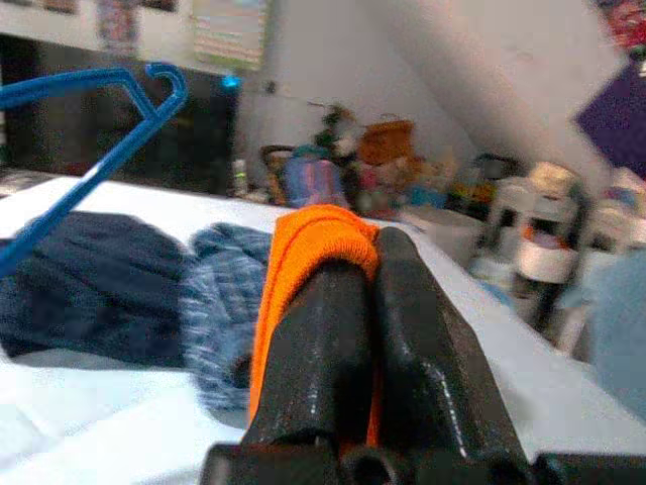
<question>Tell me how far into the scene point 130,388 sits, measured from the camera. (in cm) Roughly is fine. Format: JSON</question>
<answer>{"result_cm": 31}</answer>
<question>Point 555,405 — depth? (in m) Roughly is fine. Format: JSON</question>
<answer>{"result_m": 0.40}</answer>
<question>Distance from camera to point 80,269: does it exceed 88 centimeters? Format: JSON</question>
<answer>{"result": false}</answer>
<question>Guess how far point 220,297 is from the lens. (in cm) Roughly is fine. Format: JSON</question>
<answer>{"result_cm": 33}</answer>
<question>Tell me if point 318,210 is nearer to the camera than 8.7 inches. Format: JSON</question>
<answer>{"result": true}</answer>
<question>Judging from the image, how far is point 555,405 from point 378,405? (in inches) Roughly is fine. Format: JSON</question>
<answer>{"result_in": 16}</answer>
